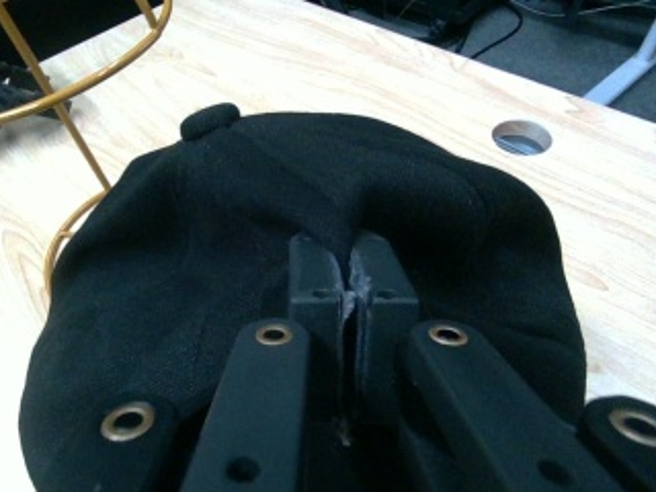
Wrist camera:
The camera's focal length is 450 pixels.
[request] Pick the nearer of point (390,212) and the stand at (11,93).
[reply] point (390,212)
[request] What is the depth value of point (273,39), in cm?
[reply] 57.1 cm
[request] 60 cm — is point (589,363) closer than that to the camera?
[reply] yes
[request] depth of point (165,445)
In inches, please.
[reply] 2.1 in
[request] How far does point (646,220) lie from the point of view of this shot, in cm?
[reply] 36.0 cm
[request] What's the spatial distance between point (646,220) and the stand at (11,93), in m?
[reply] 0.584 m
